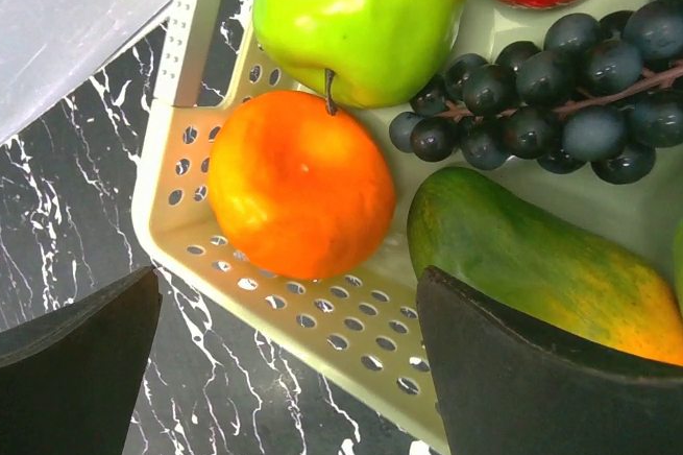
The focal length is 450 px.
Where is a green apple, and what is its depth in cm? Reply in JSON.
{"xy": [355, 18], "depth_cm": 14.2}
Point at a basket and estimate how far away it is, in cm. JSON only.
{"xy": [342, 320], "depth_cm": 18.5}
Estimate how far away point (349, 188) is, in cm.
17.5
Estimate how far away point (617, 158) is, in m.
0.14
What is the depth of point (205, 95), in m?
0.27
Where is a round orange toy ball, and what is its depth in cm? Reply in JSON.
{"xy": [302, 192], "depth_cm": 17.1}
